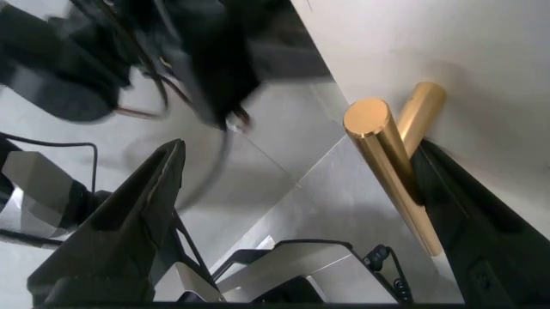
**Could you estimate how far the point at <377, 228> is from the camera?
A) 0.745 meters
B) 0.505 meters**
A

**What's the depth to the point at <362, 232>?
A) 0.454 meters
B) 0.765 meters**
B

**The point at <365, 193> is how far from the camera?
A) 0.473 meters
B) 2.388 meters
C) 0.812 meters
D) 1.392 meters**
C

**What is the distance between the point at <377, 228> and the point at <362, 232>, measured point to point?
A) 0.092 meters
B) 0.020 meters
C) 0.043 meters
D) 0.200 meters**
C

**Is the point at <146, 144> nearer to the point the photo was taken from than the point at <354, 192>?
A) Yes
B) No**
A

